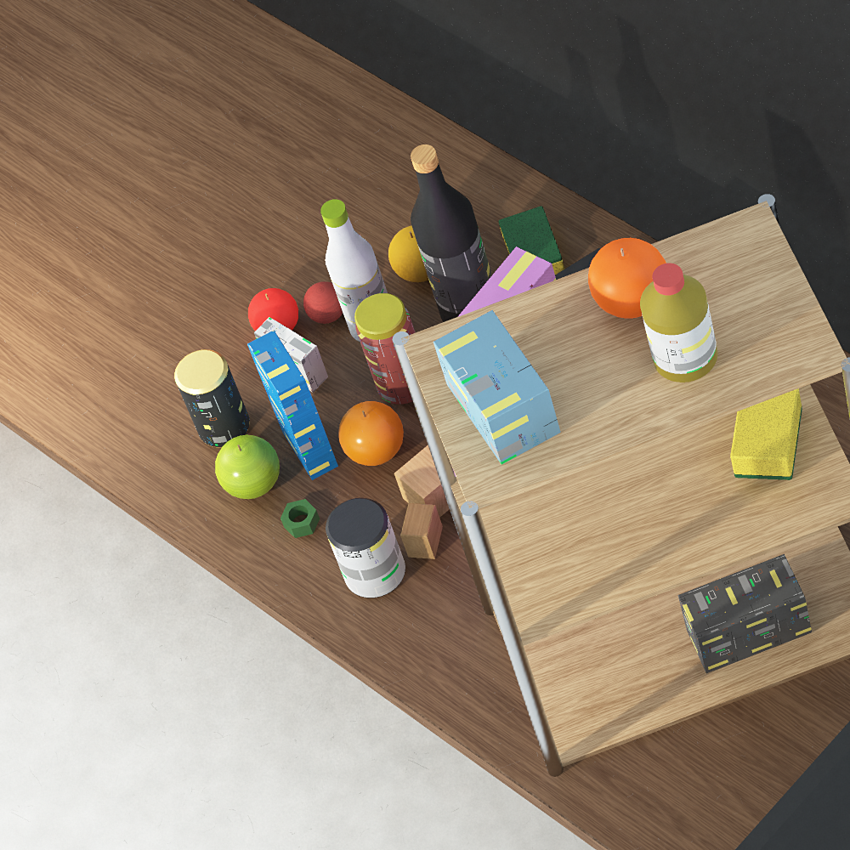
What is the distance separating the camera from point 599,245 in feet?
13.617

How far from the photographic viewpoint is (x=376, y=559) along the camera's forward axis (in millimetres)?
3849

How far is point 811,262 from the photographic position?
4.228m

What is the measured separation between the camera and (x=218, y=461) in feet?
13.115

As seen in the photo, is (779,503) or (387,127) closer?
(779,503)

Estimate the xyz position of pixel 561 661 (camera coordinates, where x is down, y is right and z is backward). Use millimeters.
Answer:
(271, 156, -3804)

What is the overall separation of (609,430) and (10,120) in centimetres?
142.5

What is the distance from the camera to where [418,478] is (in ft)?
12.899

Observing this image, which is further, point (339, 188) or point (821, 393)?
point (339, 188)

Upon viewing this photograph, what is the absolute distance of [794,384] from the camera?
3.315m

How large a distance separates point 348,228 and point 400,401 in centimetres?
22.9

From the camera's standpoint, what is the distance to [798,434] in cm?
360.0

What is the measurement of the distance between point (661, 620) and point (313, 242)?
754 millimetres

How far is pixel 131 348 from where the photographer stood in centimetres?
420.1

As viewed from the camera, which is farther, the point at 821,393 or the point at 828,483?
the point at 821,393

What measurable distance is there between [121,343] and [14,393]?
0.148 m

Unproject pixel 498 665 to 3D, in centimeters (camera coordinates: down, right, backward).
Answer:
(27.7, 8.5, -382.5)

